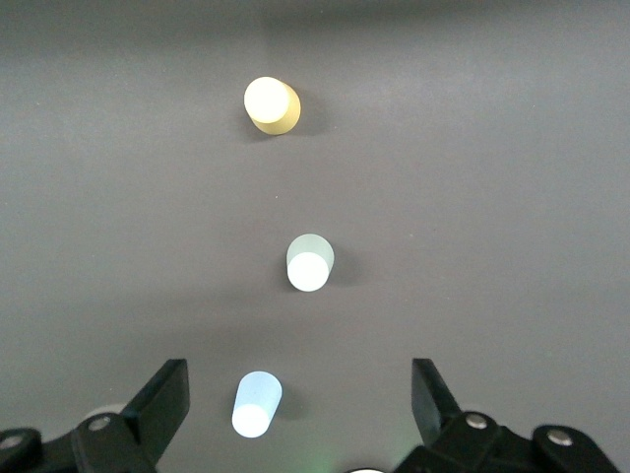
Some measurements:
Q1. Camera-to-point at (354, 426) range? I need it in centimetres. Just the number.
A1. 66.6

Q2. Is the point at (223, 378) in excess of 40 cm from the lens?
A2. yes

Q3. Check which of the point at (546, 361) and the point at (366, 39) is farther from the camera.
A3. point at (546, 361)

